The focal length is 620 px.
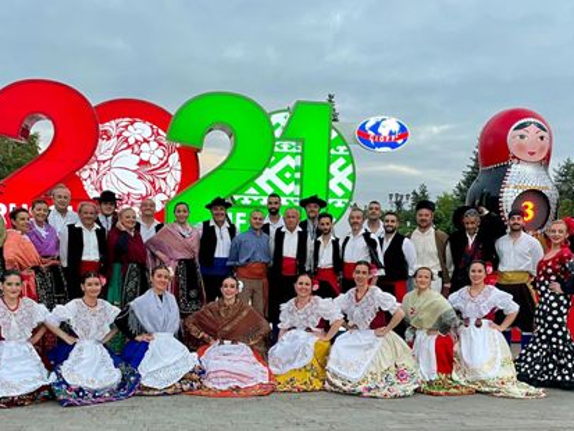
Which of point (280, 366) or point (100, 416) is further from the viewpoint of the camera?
point (280, 366)

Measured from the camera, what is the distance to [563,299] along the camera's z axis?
5.45 m

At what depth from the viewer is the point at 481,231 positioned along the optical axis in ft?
20.8

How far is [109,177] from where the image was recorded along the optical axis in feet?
30.5

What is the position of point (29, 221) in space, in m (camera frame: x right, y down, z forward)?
(-2.32, 0.06, 5.51)

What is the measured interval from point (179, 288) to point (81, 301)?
139cm

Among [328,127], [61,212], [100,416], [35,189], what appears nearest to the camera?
[100,416]

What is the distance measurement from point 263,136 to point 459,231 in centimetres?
348

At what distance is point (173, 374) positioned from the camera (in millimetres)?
4763

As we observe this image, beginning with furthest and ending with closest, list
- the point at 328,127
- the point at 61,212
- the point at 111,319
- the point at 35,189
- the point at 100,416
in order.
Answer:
the point at 328,127 > the point at 35,189 > the point at 61,212 > the point at 111,319 > the point at 100,416

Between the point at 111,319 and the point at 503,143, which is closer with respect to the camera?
the point at 111,319

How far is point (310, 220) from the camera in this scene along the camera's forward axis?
6406 millimetres

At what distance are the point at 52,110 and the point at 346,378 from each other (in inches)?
220

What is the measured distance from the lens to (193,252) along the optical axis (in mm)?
6192

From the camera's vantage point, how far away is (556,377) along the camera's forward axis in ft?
17.4

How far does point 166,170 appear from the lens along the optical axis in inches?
373

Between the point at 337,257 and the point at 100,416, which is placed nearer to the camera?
the point at 100,416

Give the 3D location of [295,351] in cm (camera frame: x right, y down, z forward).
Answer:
(7, 113, 521)

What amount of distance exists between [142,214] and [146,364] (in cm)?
193

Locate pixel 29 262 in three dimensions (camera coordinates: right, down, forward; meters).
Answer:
(-2.20, 0.40, 5.22)

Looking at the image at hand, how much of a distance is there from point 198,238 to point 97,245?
1061mm

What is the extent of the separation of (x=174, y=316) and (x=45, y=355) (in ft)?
3.70

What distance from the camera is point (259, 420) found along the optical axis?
4097 millimetres
